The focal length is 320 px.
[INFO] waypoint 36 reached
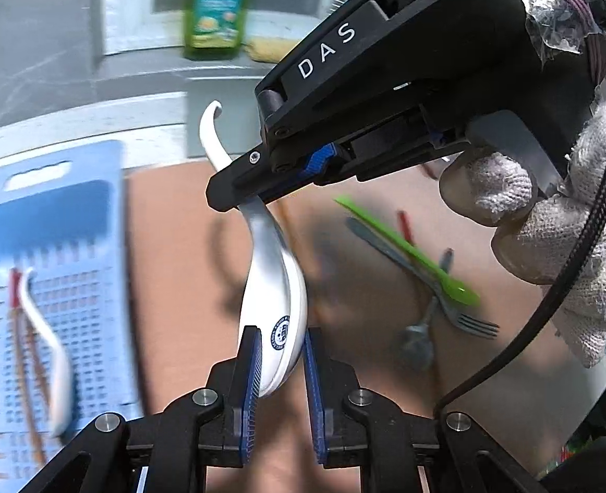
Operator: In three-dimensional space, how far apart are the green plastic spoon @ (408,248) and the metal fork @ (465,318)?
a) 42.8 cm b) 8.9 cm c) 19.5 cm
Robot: b
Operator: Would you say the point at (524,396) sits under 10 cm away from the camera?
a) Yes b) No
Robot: b
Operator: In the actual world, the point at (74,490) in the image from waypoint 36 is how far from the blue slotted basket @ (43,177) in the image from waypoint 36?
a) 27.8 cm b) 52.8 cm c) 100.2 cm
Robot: a
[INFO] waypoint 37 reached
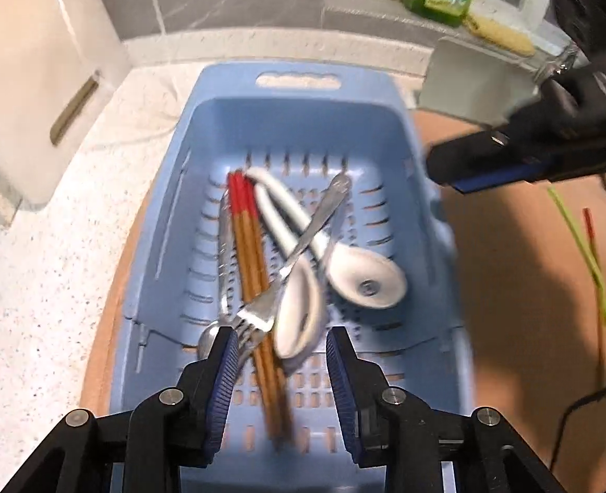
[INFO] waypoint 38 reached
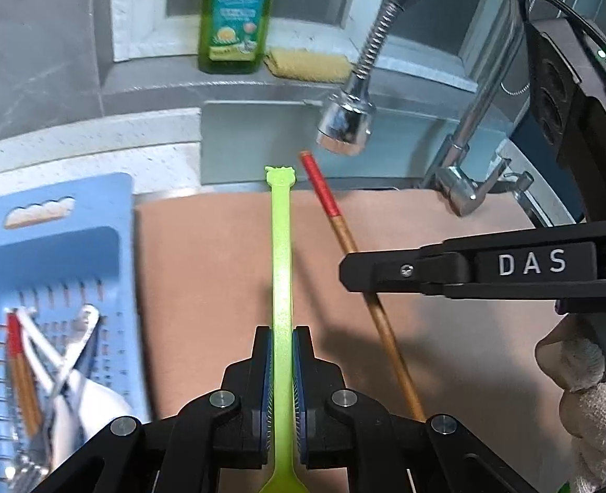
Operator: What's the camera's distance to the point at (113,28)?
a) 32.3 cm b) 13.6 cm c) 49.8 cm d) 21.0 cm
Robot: a
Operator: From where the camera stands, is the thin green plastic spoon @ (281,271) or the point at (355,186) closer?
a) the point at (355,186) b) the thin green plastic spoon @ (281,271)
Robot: b
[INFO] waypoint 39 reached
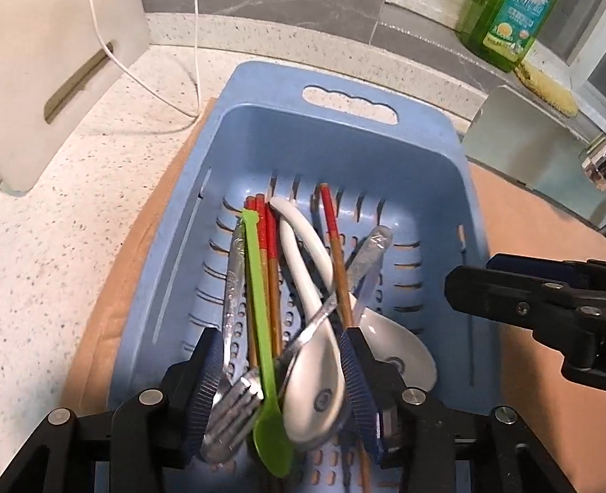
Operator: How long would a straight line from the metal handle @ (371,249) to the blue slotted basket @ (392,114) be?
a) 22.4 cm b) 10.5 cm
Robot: b
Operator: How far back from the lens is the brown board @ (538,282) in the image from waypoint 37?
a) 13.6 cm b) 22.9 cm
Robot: b
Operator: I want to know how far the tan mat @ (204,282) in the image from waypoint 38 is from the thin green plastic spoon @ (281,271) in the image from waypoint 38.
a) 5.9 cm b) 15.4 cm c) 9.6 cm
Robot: b
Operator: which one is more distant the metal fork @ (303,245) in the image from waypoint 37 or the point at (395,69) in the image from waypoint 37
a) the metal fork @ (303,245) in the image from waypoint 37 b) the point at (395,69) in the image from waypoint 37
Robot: b
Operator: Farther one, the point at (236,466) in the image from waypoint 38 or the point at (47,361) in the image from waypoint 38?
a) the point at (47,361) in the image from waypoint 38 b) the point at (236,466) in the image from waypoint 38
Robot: a
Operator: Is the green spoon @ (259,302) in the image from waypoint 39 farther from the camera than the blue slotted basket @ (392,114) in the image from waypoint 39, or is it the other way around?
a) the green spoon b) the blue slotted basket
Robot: b
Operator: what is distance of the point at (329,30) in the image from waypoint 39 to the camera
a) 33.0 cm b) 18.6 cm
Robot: a
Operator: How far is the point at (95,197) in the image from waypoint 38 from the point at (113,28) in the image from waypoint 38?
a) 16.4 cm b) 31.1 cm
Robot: b
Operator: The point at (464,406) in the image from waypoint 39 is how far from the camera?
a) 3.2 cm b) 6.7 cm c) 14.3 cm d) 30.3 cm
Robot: c
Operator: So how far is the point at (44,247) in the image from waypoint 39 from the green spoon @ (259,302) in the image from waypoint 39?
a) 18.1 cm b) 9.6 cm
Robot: a
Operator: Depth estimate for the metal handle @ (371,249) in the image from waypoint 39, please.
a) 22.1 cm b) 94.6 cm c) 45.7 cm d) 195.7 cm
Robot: a
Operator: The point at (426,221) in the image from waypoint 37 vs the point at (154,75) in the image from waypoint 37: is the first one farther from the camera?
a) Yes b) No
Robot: b
